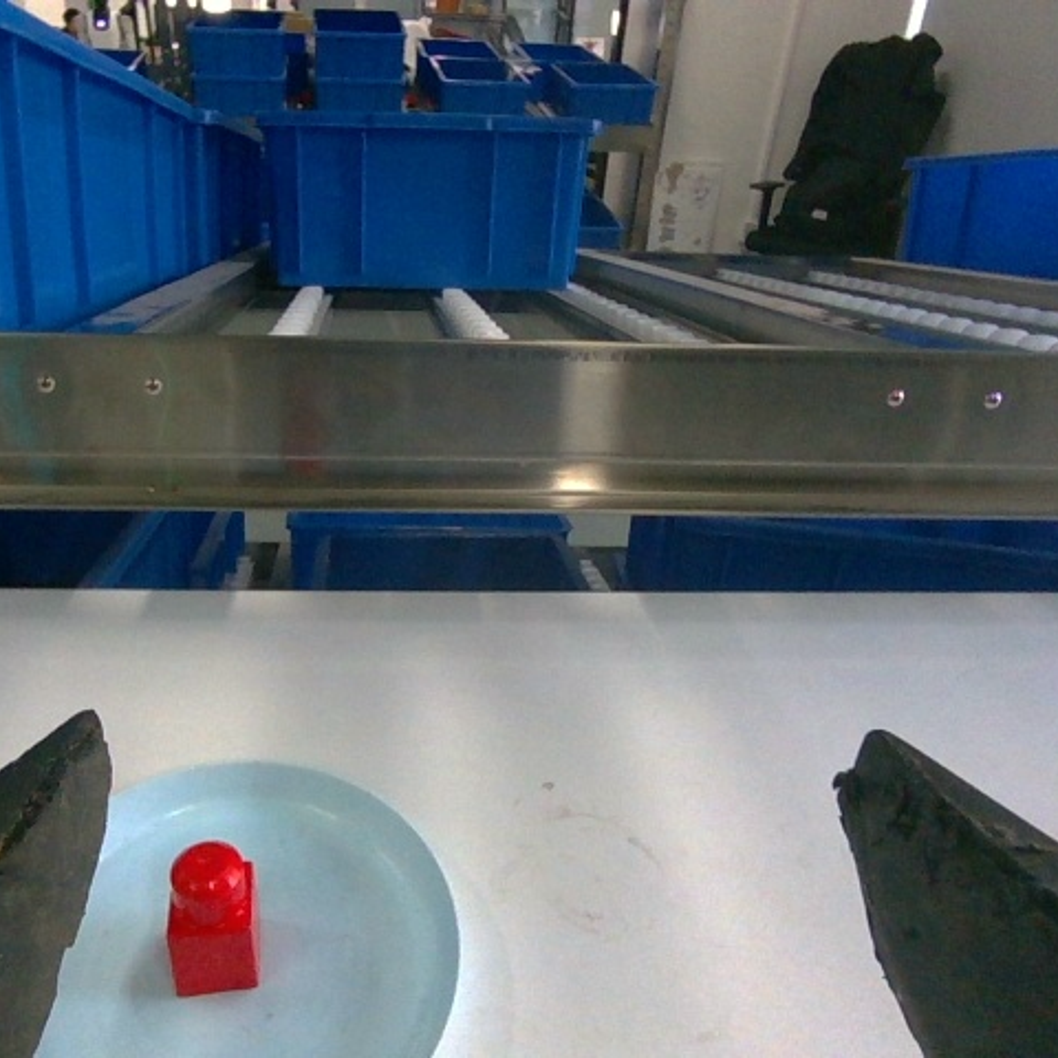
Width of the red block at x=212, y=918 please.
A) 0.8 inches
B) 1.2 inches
B
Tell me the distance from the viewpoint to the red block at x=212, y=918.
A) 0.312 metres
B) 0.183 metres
A
